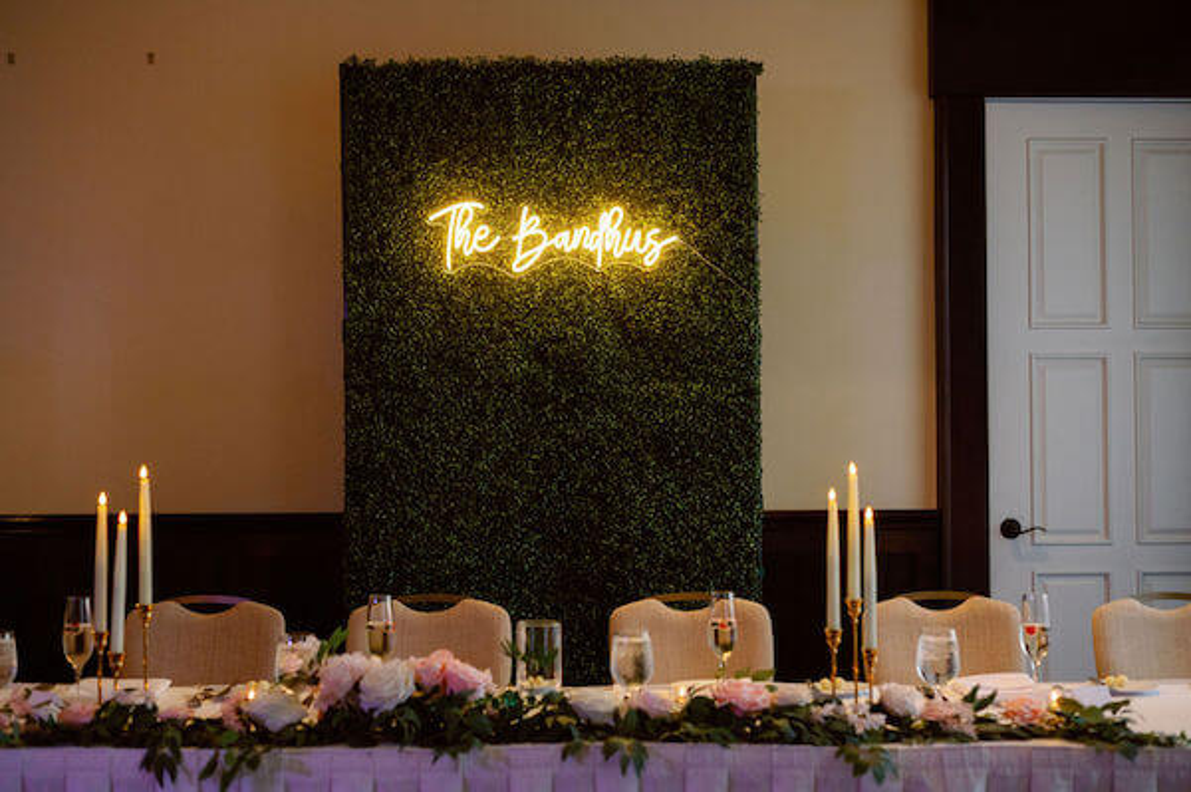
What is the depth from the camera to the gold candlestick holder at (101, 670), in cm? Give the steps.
Opposite edges: (101, 631), (101, 704)
Actual size parallel to the image plane ≈ 16.8 cm
Size in the image = 704 - 631 = 73 px
Focal length ≈ 1100 px
Distance from the camera = focal length · actual size / size in the image = 1100 · 16.8 / 73 = 253.2 cm
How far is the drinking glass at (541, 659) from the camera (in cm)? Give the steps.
Opposite edges: (538, 619), (538, 689)
Actual size parallel to the image plane ≈ 16.0 cm
Size in the image = 689 - 619 = 70 px
Distance from the camera = focal length · actual size / size in the image = 1100 · 16.0 / 70 = 251.4 cm
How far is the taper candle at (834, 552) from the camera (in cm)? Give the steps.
Opposite edges: (833, 488), (833, 631)
Actual size parallel to the image plane ≈ 31.0 cm
Size in the image = 631 - 488 = 143 px
Distance from the camera = focal length · actual size / size in the image = 1100 · 31.0 / 143 = 238.5 cm
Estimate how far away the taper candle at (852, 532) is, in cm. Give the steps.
Opposite edges: (854, 461), (852, 601)
Actual size parallel to the image plane ≈ 30.5 cm
Size in the image = √((854 - 852)² + (601 - 461)²) = 140 px
Distance from the camera = focal length · actual size / size in the image = 1100 · 30.5 / 140 = 239.6 cm
